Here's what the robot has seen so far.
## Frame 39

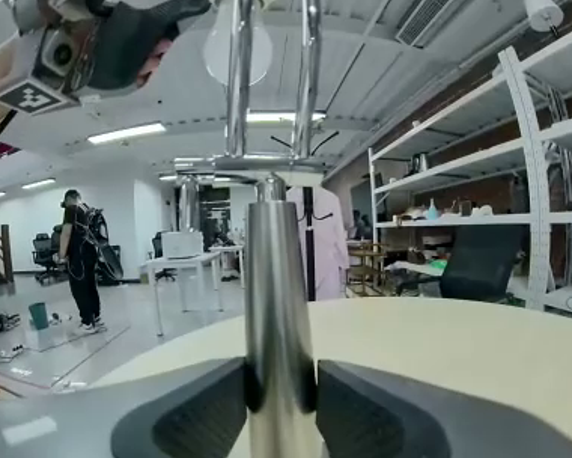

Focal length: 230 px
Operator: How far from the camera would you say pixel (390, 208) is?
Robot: ~9.3 ft.
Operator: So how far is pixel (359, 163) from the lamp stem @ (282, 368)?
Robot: ~14.8 ft.
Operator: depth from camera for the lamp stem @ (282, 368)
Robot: ~0.3 ft.
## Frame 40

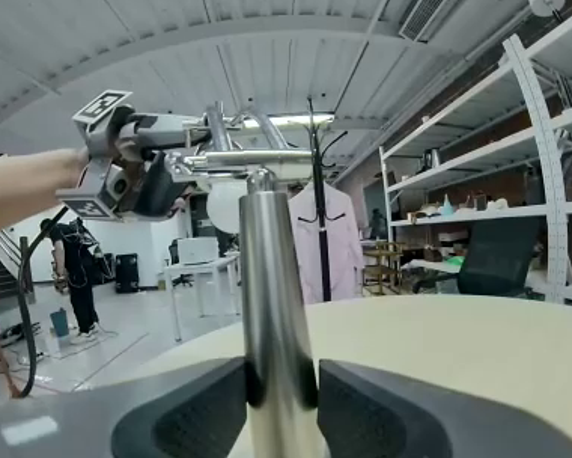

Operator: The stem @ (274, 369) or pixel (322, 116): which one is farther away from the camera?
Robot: Pixel (322, 116).
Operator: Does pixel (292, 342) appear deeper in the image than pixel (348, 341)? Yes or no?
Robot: No.
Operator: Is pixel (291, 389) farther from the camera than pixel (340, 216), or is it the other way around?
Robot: Pixel (340, 216).
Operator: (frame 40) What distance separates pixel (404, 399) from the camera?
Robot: ~0.2 ft.
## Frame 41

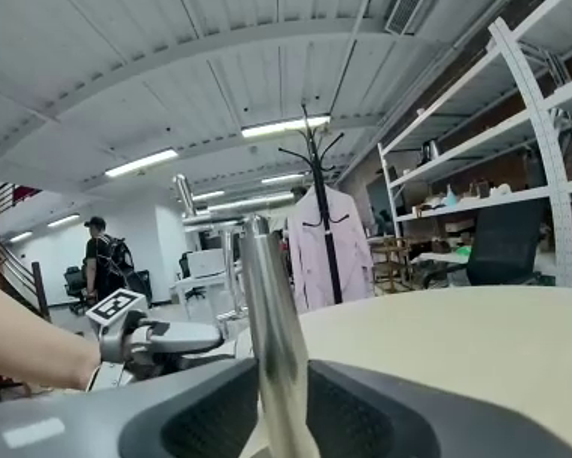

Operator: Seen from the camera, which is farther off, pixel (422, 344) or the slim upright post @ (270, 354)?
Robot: Pixel (422, 344).
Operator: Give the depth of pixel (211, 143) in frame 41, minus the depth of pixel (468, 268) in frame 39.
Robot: 8.2 ft.
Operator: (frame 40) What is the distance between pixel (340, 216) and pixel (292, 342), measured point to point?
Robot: ~4.0 ft.
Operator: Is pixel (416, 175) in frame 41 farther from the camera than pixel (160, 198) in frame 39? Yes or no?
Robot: No.
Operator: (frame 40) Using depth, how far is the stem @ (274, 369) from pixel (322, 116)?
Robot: ~10.1 ft.
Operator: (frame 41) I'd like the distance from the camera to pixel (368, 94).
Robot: ~9.8 ft.
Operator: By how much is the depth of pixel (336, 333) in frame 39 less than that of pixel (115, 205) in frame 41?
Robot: 12.8 ft.
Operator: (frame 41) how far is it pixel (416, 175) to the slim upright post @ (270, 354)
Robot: ~7.9 ft.
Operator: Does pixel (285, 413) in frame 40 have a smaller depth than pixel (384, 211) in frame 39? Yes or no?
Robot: Yes.
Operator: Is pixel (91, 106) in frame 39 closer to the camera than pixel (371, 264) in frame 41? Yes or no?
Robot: No.
